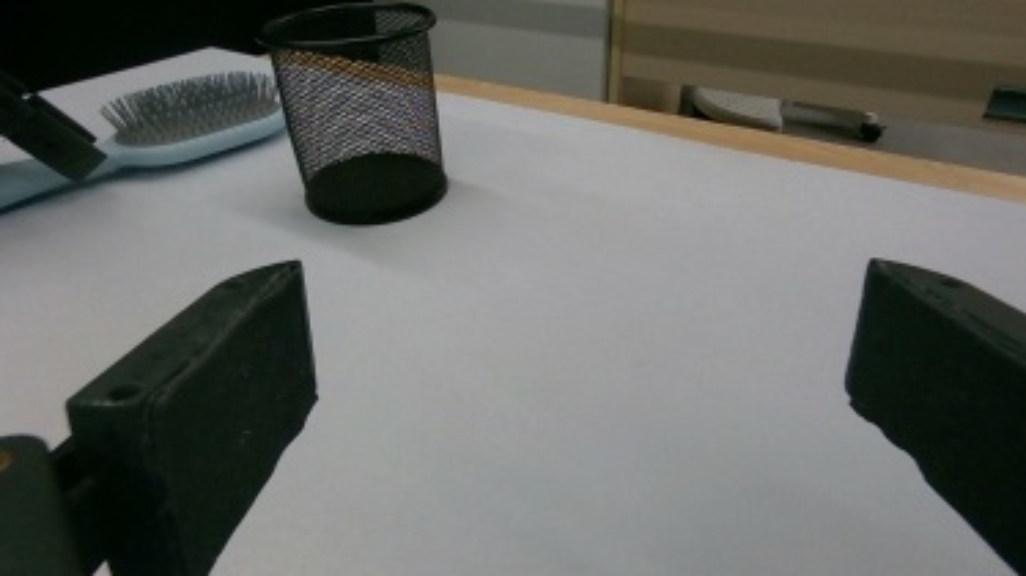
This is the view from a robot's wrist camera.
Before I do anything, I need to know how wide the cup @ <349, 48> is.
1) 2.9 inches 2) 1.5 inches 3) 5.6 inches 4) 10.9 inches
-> 1)
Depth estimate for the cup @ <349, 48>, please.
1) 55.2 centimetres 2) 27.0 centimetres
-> 2)
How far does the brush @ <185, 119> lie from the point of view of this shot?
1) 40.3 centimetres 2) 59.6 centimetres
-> 1)
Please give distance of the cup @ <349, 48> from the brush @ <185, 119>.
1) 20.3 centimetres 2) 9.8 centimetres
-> 1)
